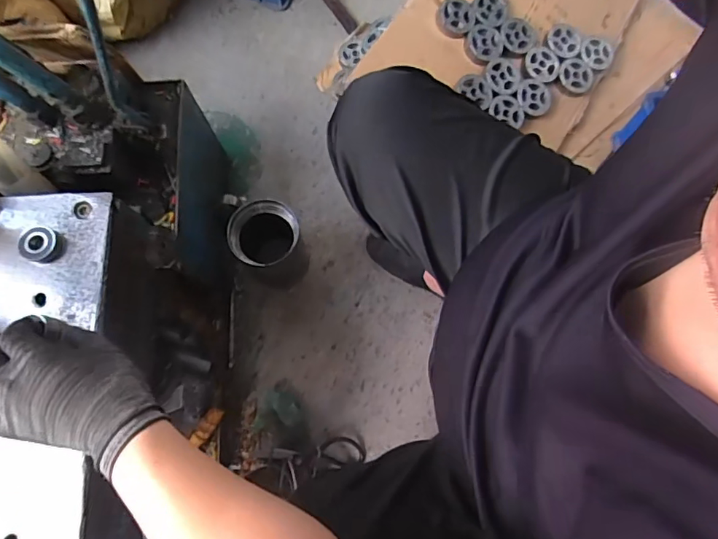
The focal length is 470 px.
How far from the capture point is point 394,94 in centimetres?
48.4

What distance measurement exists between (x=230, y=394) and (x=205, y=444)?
95 millimetres

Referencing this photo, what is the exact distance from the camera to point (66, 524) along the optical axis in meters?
0.445

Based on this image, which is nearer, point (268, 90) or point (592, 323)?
point (592, 323)

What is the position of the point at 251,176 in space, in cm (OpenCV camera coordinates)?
(-23.2, -20.1, 102.8)

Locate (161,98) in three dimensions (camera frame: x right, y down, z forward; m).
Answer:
(-0.327, -0.282, 0.785)

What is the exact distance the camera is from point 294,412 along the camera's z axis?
0.881m

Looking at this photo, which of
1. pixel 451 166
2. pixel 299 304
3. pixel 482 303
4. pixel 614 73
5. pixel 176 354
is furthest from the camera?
pixel 614 73

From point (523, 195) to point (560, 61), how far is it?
684 millimetres

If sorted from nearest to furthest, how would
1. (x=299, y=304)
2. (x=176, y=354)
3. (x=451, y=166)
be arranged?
1. (x=451, y=166)
2. (x=176, y=354)
3. (x=299, y=304)

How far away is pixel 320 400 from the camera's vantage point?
0.877 m

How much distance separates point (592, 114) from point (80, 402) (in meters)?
1.095

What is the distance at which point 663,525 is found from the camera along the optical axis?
20.0 cm

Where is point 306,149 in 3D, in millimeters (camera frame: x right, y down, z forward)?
(-116, -265, 1048)

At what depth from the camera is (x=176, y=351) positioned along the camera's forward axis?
2.795ft

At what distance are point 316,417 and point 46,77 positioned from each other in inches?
26.04

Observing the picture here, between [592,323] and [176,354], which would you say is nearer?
[592,323]

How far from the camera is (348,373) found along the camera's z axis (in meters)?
0.914

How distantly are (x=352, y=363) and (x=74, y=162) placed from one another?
1.866ft

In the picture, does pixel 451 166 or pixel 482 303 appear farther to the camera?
pixel 451 166

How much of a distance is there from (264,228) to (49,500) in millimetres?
622

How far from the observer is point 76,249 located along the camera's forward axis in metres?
0.514

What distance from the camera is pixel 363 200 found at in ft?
1.790
